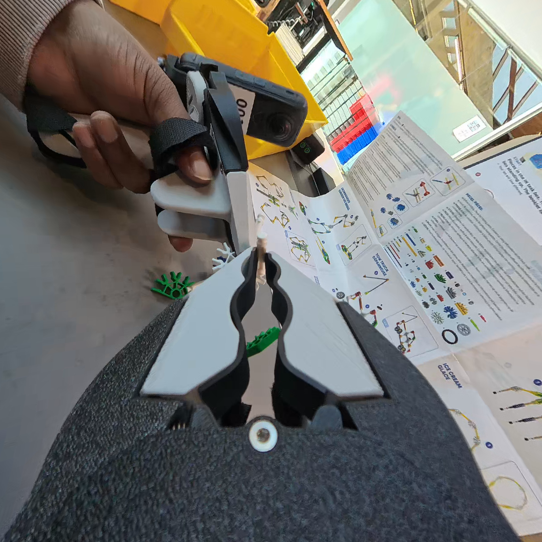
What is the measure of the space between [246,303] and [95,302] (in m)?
0.12

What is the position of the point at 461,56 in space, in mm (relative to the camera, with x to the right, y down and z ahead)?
(2780, -3122, 3798)

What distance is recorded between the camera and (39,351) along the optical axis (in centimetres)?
13.0

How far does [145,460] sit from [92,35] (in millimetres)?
209

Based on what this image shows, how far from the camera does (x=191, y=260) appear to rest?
23.8cm

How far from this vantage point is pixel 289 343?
7.7 centimetres

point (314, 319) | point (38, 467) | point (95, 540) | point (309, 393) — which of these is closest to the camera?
point (95, 540)

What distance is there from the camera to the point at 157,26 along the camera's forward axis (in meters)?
0.39

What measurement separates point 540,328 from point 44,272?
477mm

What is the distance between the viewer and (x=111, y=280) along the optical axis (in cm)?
17.6

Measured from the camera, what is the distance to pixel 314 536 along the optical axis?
0.126 feet

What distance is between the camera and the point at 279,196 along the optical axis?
442 millimetres

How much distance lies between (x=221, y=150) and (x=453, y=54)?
18.202 feet

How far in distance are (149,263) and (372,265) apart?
354 millimetres

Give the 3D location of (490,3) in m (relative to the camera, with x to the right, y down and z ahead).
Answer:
(2.763, -3.368, 3.318)

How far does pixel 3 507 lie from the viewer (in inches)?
3.95

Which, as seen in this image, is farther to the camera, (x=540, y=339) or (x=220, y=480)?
(x=540, y=339)

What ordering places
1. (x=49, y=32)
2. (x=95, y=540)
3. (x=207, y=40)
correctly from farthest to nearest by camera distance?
(x=207, y=40)
(x=49, y=32)
(x=95, y=540)

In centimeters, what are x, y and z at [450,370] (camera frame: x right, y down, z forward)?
(23.7, 13.2, 33.0)

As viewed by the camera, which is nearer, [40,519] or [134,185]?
[40,519]

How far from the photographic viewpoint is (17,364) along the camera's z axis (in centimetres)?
12.2

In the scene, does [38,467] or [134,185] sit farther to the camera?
[134,185]

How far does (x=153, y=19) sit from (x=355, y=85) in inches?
224.33
